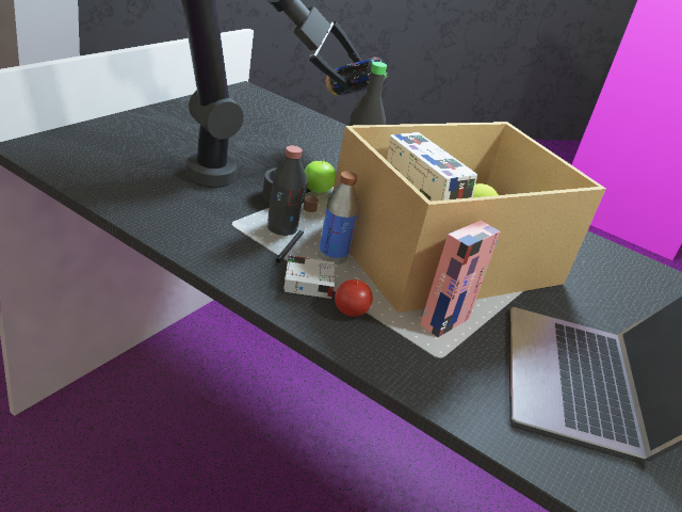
the jar at pixel [354, 77] vs the spot at pixel [399, 265] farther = jar at pixel [354, 77]
the bottle at pixel [340, 221] vs the spot at pixel [123, 107] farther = spot at pixel [123, 107]
the laptop at pixel [599, 382] vs the spot at pixel [209, 401] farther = spot at pixel [209, 401]
estimated depth of the spot at pixel [594, 408] (centimetres) = 104.2
measured distance the jar at pixel [354, 77] to the spot at pixel [209, 401] (centimetres) = 106.3
the laptop at pixel [599, 382] / the bottle at pixel [340, 221] distance (centimetres) = 51.8
camera-to-spot at pixel [348, 294] distance (centimetres) = 111.0
the spot at pixel [594, 408] distance from the spot at pixel [399, 265] (centimetres) = 38.5
